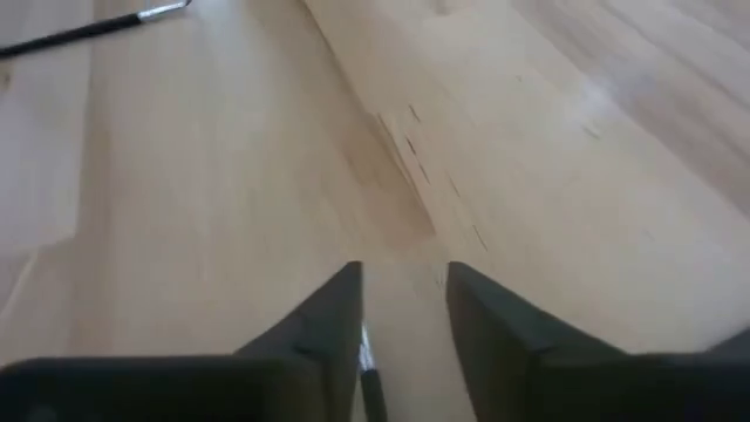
Query: State the up/down offset of the black handle seen at <129, 21> from the gripper's pointing line in the gripper frame. Use cm.
Result: up by 9
Query: Along the tool's pointing axis, how far past the tip is the black handle seen at <129, 21>? Use cm.
Result: 18
Query: How much left-right adjustment before the fingers are lined up with the black handle seen at <129, 21>? Use cm.
Result: left by 17
